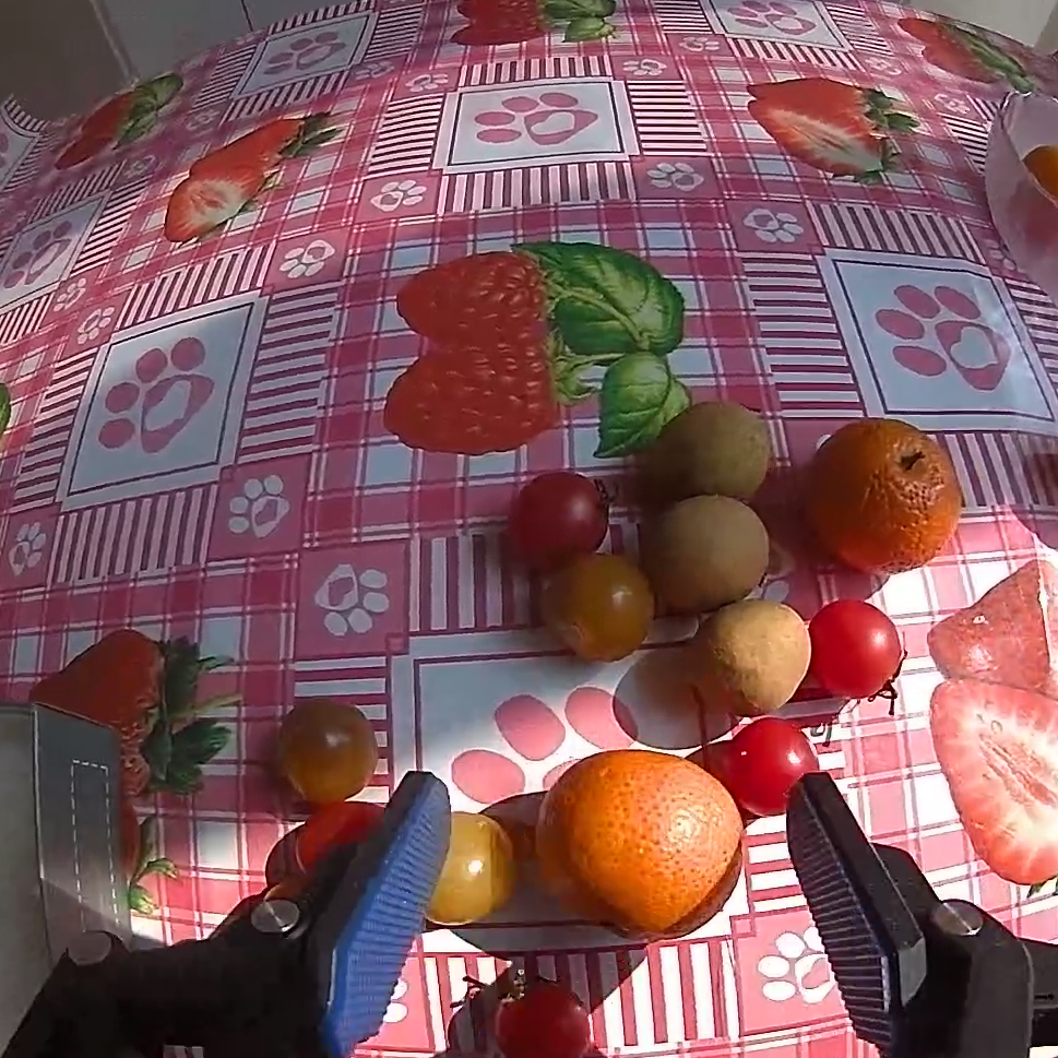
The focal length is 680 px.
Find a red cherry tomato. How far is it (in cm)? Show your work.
Position in the image: (559, 508)
Edges: (509, 521), (607, 521)
Apparent size = 607 - 509 = 98 px
Real size ≈ 2.2 cm
Distance = focal length × real size / apparent size = 680 × 2.2 / 98 = 15.3 cm
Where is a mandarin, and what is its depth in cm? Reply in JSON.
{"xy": [881, 488], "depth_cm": 13.7}
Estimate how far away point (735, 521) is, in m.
0.142
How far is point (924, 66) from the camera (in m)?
0.254
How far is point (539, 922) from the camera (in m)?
0.138
